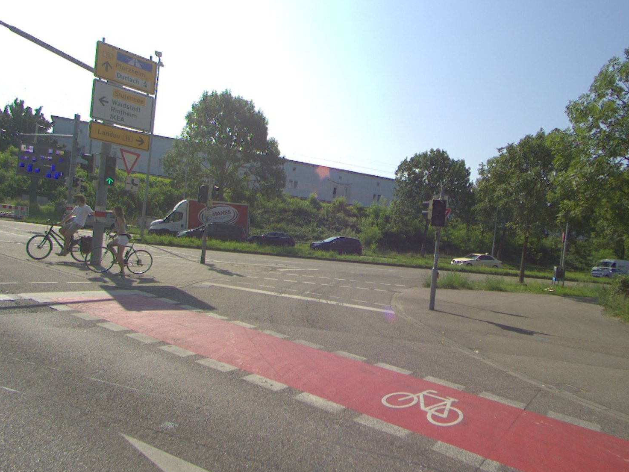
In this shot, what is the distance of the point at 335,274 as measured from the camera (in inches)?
795

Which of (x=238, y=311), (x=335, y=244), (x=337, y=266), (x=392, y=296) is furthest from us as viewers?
(x=335, y=244)

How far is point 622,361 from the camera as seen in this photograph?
7.32m

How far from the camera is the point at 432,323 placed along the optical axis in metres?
9.80

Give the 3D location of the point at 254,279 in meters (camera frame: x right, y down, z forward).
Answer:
(-2.02, 1.42, 14.41)

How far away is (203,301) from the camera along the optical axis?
348 inches

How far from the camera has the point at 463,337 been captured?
8545mm

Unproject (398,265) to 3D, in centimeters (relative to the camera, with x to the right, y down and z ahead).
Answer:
(601, 202, 2966)

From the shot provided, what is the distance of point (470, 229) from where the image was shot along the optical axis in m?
64.5

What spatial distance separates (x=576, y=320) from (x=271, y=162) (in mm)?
30120

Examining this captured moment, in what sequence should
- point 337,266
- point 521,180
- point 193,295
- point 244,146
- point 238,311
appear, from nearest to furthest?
1. point 238,311
2. point 193,295
3. point 521,180
4. point 337,266
5. point 244,146

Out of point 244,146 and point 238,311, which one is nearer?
point 238,311

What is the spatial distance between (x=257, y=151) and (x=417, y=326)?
32.4m

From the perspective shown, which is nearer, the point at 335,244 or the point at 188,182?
the point at 335,244

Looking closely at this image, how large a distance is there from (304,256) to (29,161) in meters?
29.2

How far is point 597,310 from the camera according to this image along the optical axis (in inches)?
589

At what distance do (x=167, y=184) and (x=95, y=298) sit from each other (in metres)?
44.5

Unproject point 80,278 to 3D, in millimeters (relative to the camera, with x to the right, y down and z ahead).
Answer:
(-5459, 958, 10178)

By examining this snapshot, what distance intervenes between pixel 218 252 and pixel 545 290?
60.4ft

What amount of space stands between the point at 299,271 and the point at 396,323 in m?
10.3

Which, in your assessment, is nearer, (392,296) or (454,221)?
(392,296)

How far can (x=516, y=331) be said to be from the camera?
30.7 feet

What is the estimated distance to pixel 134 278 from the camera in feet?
36.6
